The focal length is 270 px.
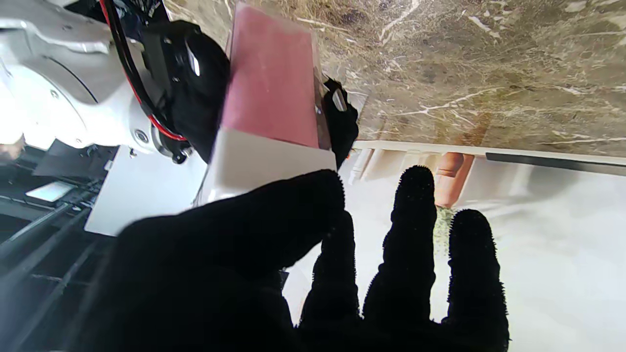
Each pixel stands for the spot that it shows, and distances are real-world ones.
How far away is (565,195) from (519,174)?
0.322 ft

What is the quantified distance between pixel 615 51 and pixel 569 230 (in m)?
0.385

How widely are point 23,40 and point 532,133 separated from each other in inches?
25.13

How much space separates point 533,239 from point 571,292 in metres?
0.108

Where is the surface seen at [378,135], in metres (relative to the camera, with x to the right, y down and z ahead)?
(0.194, -0.142, 0.840)

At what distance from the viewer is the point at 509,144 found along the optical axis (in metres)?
0.526

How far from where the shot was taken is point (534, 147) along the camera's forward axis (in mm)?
497

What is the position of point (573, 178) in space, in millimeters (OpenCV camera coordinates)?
(492, -3, 505)

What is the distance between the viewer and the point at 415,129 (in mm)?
661

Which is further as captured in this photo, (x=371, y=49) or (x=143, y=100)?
(x=371, y=49)

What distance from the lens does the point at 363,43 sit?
0.386m

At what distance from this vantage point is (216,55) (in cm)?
13.6

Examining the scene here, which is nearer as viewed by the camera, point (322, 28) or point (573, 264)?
point (322, 28)

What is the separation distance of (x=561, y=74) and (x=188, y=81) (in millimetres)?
375

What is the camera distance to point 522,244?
547 millimetres

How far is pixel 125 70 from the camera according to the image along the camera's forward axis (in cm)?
19.8

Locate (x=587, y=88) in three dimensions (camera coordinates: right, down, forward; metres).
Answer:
(0.306, -0.104, 0.295)

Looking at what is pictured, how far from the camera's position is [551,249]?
0.503 meters

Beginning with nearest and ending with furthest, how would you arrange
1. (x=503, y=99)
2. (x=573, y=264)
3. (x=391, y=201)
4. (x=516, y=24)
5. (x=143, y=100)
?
(x=143, y=100) < (x=516, y=24) < (x=503, y=99) < (x=573, y=264) < (x=391, y=201)

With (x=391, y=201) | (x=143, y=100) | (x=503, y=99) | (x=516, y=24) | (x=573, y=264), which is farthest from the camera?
(x=391, y=201)

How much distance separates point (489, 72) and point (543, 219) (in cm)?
37.2

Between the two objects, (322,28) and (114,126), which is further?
(322,28)

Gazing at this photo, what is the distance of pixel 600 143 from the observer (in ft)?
1.279
